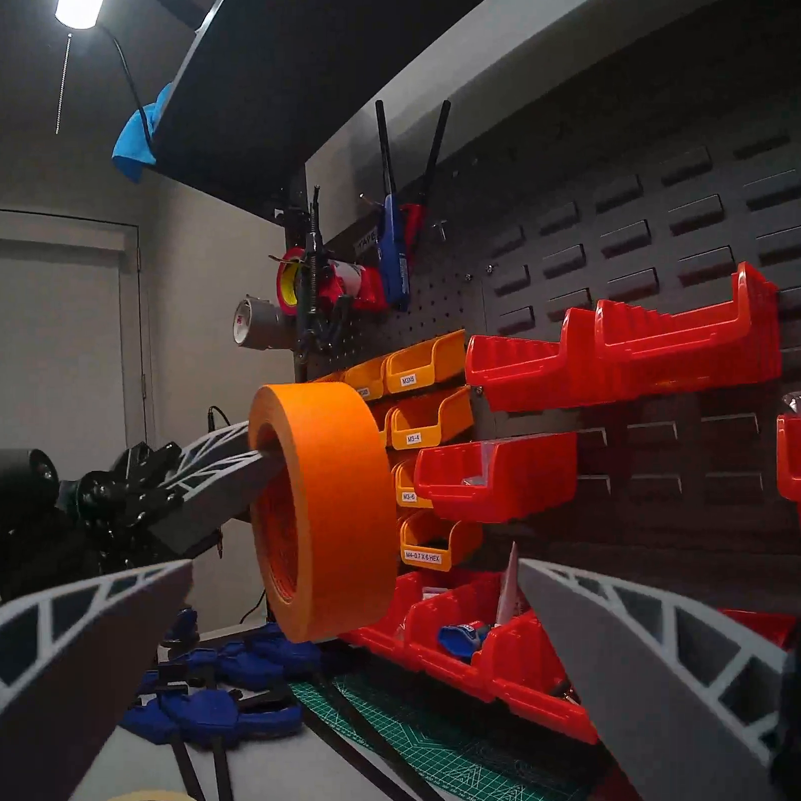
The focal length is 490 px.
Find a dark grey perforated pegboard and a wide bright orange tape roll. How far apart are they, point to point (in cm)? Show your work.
Dark grey perforated pegboard: pixel (691, 154), depth ≈ 40.4 cm
Wide bright orange tape roll: pixel (326, 538), depth ≈ 18.1 cm
Gap in the image plane ≈ 44.9 cm
Depth gap = 40.4 - 18.1 = 22.3 cm
Straight-line distance = √(gap in the image plane² + depth gap²) = √(44.9² + 22.3²) = 50.1 cm
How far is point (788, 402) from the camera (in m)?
0.267
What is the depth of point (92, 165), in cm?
219.9
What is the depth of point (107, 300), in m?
2.250
